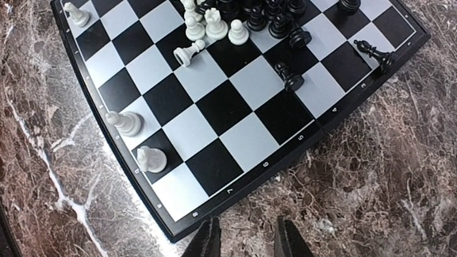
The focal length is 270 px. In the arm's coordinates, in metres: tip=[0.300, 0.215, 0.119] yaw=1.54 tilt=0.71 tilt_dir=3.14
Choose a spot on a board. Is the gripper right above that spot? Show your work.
Board: pixel (226, 124)
Where the gripper would land: (251, 198)
Gap right in the picture ≈ -0.017 m
Gap up in the picture ≈ 0.056 m
Picture right, in the arm's axes = (cos(yaw), sin(yaw)) = (cos(1.54), sin(1.54)) = (0.031, 1.000)
Picture up, in the arm's axes = (-sin(yaw), cos(yaw)) = (-1.000, 0.031)
Move = gap right × picture right + gap up × picture up = -0.017 × (0.031, 1.000) + 0.056 × (-1.000, 0.031) = (-0.057, -0.015) m
New position = tip + move = (0.300, 0.215) + (-0.057, -0.015) = (0.243, 0.200) m
Distance to move = √((-0.057)² + (-0.015)²) = 0.059 m
Lined up (within 0.02 m)? 0.059 ≥ 0.02, so no
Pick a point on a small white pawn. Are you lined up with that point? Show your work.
Small white pawn: pixel (152, 160)
Where the gripper would land: (251, 198)
Gap right in the picture ≈ -0.066 m
Gap up in the picture ≈ 0.028 m
Picture right, in the arm's axes = (cos(yaw), sin(yaw)) = (cos(1.54), sin(1.54)) = (0.031, 1.000)
Picture up, in the arm's axes = (-sin(yaw), cos(yaw)) = (-1.000, 0.031)
Move = gap right × picture right + gap up × picture up = -0.066 × (0.031, 1.000) + 0.028 × (-1.000, 0.031) = (-0.030, -0.065) m
New position = tip + move = (0.300, 0.215) + (-0.030, -0.065) = (0.270, 0.150) m
Distance to move = √((-0.030)² + (-0.065)²) = 0.072 m
Lined up (within 0.02 m)? 0.072 ≥ 0.02, so no
